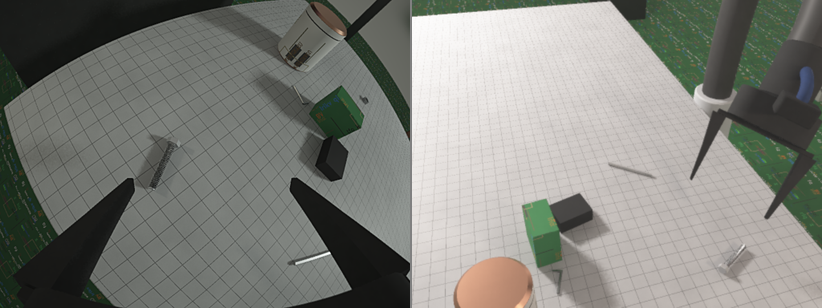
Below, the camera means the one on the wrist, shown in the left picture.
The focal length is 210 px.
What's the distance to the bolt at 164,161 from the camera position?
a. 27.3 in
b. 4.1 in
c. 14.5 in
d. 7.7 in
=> d. 7.7 in
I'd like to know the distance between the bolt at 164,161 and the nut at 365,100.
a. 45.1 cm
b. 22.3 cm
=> a. 45.1 cm
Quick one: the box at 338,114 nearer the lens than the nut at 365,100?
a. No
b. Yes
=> b. Yes
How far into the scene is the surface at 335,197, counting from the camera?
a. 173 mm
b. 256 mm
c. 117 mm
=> b. 256 mm
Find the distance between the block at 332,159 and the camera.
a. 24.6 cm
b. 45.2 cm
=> a. 24.6 cm
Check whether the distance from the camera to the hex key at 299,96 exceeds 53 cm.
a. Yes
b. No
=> b. No
